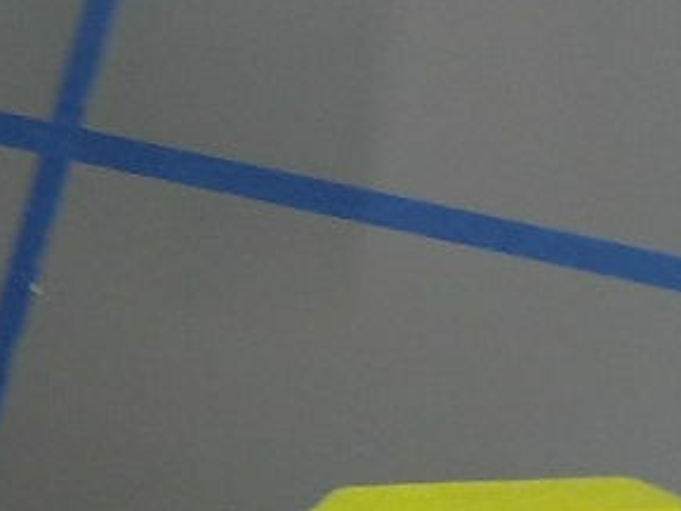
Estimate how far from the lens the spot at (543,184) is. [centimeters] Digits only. 31.1
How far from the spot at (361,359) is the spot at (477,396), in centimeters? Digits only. 3.5
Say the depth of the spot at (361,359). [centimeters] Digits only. 31.6
